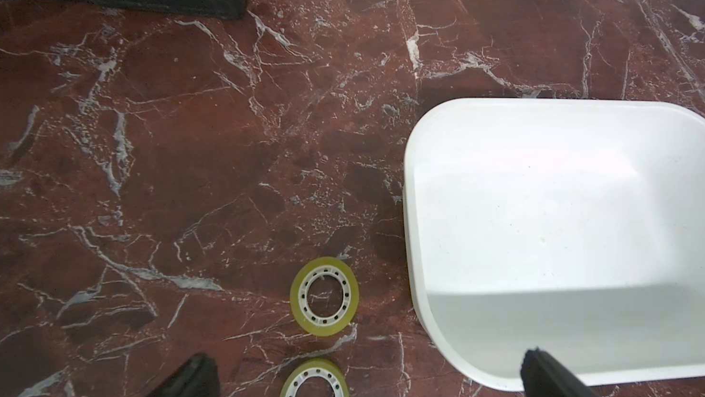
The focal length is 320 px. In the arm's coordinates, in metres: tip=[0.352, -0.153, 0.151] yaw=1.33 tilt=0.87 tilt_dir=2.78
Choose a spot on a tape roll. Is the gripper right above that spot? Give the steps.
Tape roll: pixel (320, 325)
Spot straight below the gripper: (340, 343)
Gap right in the picture ~ -0.014 m
Gap up in the picture ~ 0.011 m
Picture right, in the arm's axes = (cos(yaw), sin(yaw)) = (cos(1.33), sin(1.33)) = (0.238, 0.971)
Picture up, in the arm's axes = (-sin(yaw), cos(yaw)) = (-0.971, 0.238)
Move = gap right * picture right + gap up * picture up = -0.014 * (0.238, 0.971) + 0.011 * (-0.971, 0.238) = (-0.014, -0.011) m
New position = tip + move = (0.352, -0.153) + (-0.014, -0.011) = (0.338, -0.164) m
Length of the move = sqrt((-0.014)**2 + (-0.011)**2) = 0.018 m
Lined up (within 0.02 m)? 0.018 < 0.02, so yes
